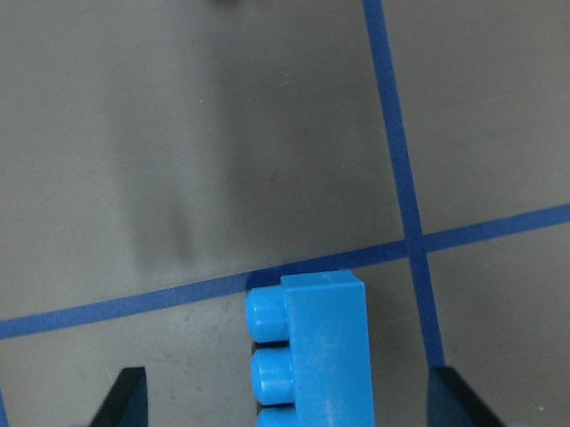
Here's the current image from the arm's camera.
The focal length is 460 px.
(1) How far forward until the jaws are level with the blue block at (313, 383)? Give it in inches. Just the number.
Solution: 2.3
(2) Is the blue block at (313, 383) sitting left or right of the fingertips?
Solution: right
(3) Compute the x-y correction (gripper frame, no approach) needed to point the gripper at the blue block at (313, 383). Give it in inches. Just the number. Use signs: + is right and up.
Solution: [0.6, -1.3]
